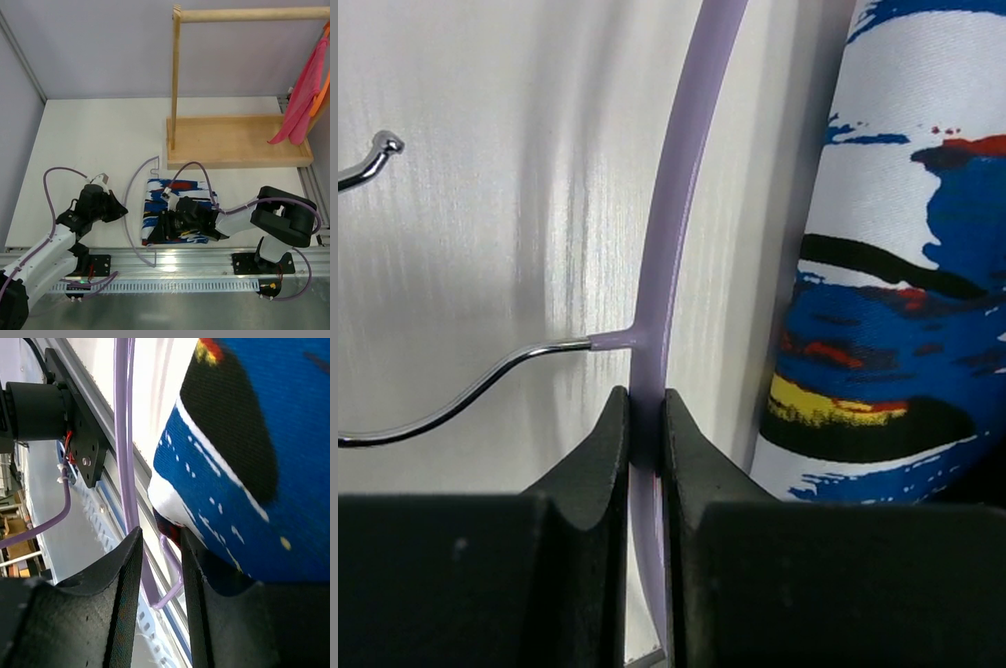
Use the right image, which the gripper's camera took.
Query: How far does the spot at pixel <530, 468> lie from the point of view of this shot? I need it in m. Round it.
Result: 0.16 m or so.
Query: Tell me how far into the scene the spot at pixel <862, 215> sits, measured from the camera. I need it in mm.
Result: It's about 171 mm away.
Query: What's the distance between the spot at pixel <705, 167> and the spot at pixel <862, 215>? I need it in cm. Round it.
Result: It's about 5 cm.
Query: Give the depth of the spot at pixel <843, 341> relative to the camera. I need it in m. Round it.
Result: Its depth is about 0.18 m.
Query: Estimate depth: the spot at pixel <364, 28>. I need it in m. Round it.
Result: It's 0.11 m away.
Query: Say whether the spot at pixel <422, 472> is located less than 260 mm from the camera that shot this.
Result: yes
